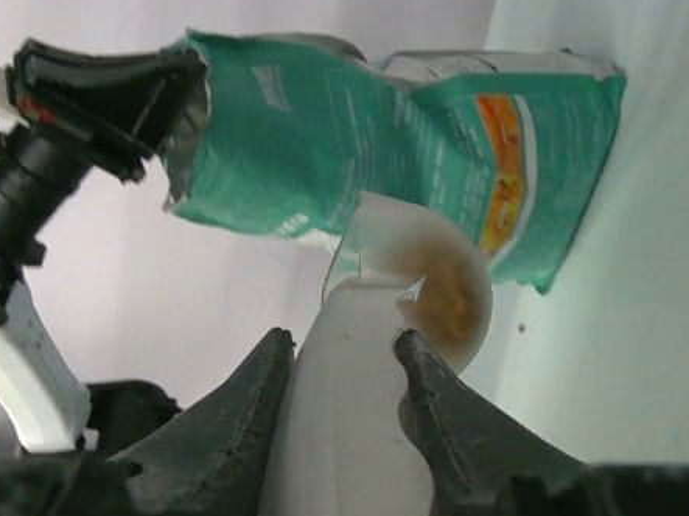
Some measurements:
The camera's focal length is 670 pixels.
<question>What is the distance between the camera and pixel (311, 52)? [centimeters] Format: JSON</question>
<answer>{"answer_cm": 43.7}</answer>
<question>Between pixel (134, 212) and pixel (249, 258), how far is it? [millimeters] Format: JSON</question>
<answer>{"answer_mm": 174}</answer>
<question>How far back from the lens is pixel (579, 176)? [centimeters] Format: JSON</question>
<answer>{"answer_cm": 51.8}</answer>
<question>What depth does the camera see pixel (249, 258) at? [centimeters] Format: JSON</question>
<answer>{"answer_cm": 98.4}</answer>
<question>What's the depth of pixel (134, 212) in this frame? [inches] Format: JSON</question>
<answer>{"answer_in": 36.7}</answer>
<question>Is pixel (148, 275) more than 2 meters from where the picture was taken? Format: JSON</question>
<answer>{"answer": false}</answer>
